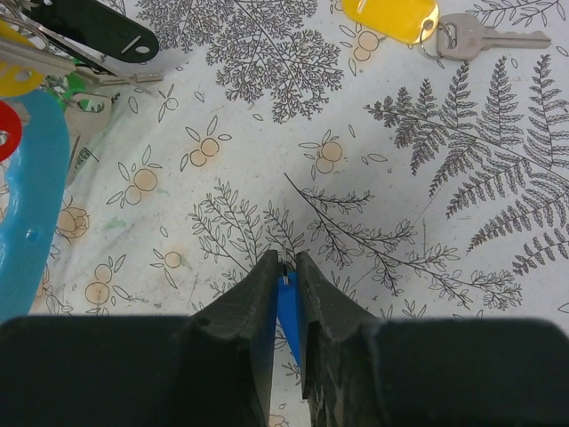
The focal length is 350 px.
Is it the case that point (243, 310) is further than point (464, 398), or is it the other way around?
point (243, 310)

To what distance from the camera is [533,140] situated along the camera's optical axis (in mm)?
161

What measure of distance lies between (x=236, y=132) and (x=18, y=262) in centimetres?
10.9

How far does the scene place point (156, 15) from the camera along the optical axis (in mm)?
185

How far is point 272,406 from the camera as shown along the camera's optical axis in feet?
0.52

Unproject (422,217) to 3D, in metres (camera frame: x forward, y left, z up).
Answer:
(0.162, -0.063, 0.000)

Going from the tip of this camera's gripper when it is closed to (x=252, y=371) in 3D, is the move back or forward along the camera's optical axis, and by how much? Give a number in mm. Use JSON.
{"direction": "back", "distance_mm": 98}

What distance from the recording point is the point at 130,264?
17.1 cm

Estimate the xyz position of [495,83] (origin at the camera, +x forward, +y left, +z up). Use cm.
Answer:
(16.6, -10.0, 6.5)

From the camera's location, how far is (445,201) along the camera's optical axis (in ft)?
0.53

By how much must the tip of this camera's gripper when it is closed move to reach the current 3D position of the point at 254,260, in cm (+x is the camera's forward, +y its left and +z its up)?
(1.7, 1.5, -0.2)

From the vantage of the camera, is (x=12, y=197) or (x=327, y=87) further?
(x=327, y=87)

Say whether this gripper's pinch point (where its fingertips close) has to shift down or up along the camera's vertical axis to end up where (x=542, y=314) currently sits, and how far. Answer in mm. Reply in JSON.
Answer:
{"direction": "down", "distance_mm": 24}

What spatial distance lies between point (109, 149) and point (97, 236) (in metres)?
0.04

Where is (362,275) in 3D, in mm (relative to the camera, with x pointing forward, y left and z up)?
(161, -35, -27)

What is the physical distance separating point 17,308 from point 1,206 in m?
0.07

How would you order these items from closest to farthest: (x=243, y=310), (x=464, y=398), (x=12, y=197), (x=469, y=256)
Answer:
1. (x=464, y=398)
2. (x=243, y=310)
3. (x=12, y=197)
4. (x=469, y=256)

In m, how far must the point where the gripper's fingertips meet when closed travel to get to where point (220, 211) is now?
0.04

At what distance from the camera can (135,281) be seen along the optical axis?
17.0 cm

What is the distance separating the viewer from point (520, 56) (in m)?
0.17

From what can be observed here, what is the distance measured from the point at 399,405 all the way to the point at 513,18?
0.21 metres

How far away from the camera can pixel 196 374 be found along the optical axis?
34 mm

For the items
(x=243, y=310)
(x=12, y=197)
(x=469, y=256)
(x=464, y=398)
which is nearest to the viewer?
(x=464, y=398)

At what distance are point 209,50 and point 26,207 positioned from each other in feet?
0.37

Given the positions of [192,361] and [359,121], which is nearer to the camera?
[192,361]

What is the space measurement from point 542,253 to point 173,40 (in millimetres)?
209

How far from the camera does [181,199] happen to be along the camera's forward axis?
17.2 cm
